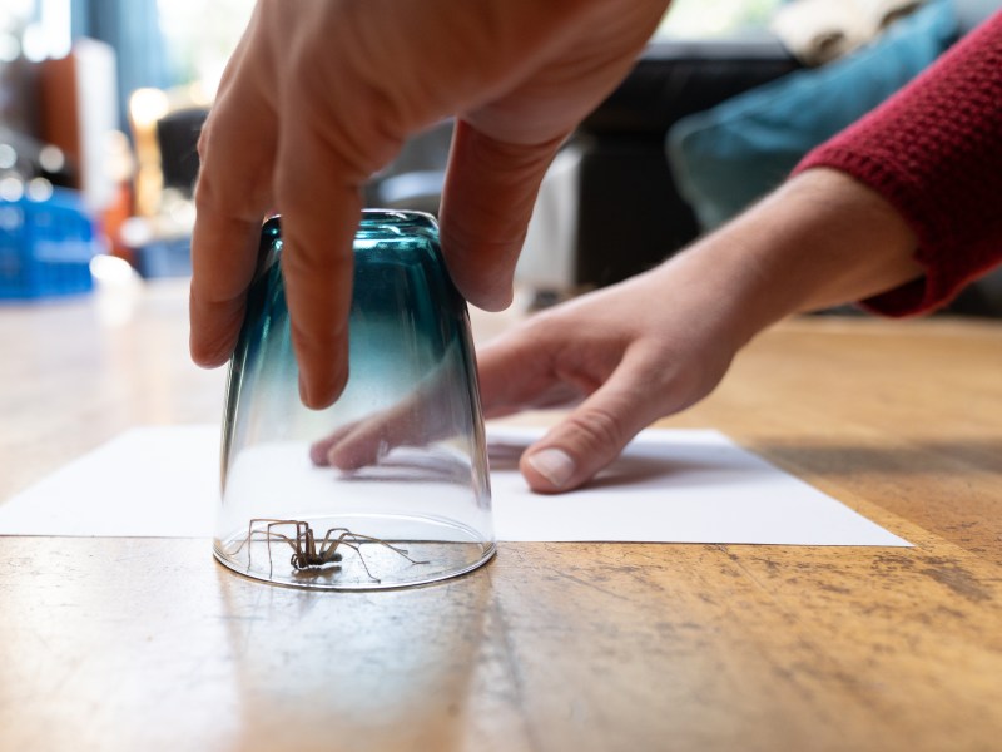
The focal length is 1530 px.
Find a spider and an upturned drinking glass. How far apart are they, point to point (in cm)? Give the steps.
Spider: at (311, 545), depth: about 41.9 cm
Upturned drinking glass: at (368, 440), depth: about 43.1 cm
Offset across the image: about 3.2 cm
Depth offset = 43.1 - 41.9 = 1.2 cm
Distance = sqrt(offset across the image^2 + depth offset^2) = sqrt(3.2^2 + 1.2^2) = 3.4 cm
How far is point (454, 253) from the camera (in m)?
0.444
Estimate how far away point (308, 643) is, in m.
0.368
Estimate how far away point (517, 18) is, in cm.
34.3
